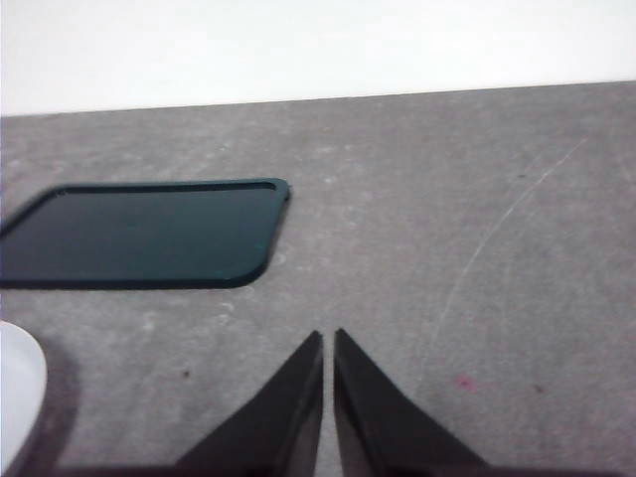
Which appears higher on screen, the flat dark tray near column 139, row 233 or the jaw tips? The flat dark tray near column 139, row 233.
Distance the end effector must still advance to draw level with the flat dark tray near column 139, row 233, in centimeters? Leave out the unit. 27.1
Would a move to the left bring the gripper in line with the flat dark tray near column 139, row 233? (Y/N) Y.
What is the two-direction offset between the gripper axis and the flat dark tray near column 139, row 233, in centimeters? left: 16.6, down: 6.9
